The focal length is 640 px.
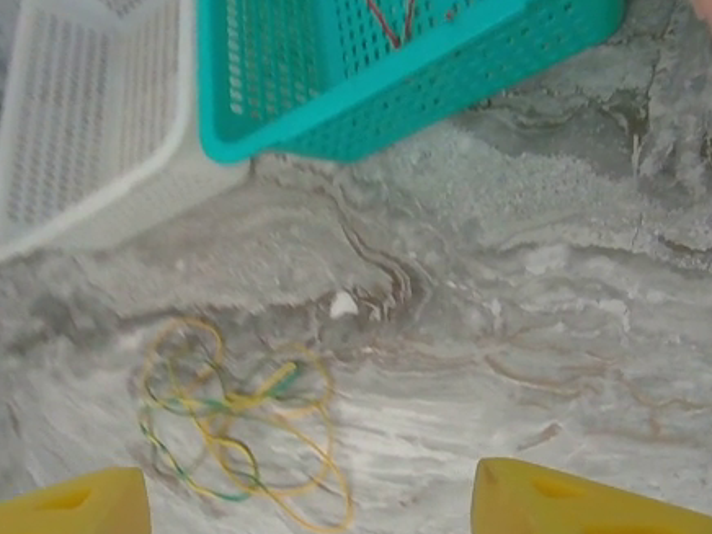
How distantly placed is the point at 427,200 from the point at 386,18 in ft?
0.49

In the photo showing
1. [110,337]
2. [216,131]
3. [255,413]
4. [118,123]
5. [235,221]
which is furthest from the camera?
[118,123]

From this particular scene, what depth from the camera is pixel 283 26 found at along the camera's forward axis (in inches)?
18.23

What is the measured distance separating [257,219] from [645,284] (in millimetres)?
279

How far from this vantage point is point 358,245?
1.391 ft

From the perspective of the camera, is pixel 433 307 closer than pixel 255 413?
Yes

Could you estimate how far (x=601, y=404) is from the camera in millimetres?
314

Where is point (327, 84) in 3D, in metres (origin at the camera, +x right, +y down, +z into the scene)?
(-0.022, -0.137, 0.474)

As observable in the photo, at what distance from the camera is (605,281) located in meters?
0.33

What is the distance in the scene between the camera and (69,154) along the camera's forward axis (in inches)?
23.66

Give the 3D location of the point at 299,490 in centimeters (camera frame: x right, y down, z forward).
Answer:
(-3.6, 13.9, 39.8)

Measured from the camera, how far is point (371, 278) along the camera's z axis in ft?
1.35

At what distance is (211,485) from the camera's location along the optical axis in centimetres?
44.2

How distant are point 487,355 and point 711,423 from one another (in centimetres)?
10.7

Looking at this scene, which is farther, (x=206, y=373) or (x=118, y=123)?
(x=118, y=123)

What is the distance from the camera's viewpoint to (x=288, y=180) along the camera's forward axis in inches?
18.87

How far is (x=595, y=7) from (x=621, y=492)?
29.5cm

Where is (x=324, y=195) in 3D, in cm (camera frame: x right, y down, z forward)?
(-2.3, -5.1, 45.4)

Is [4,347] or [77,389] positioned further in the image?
[4,347]

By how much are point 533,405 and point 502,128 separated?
0.531 ft

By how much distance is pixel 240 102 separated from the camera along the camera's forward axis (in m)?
0.40

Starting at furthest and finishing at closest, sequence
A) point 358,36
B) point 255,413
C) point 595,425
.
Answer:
point 358,36, point 255,413, point 595,425

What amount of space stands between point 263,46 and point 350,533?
0.32 m
